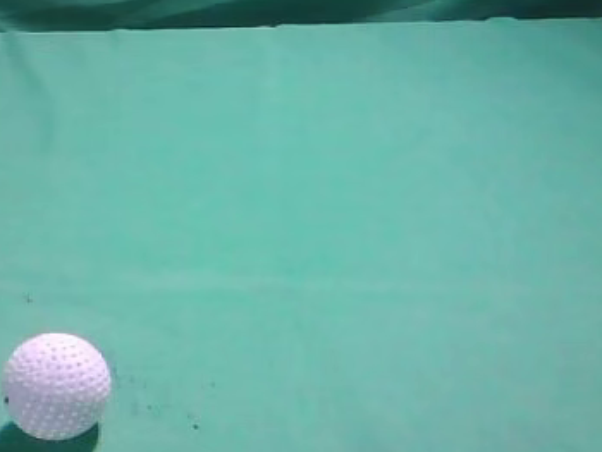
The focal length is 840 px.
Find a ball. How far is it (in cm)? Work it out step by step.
Location: (57, 387)
Opposite edges: (2, 386), (110, 386)
Size in the image = 110 - 2 = 108 px
Real size ≈ 3.7 cm
Distance from the camera = focal length × real size / size in the image = 840 × 3.7 / 108 = 28.8 cm
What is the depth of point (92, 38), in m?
0.649
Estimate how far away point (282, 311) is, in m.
0.365
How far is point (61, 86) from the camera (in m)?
0.577
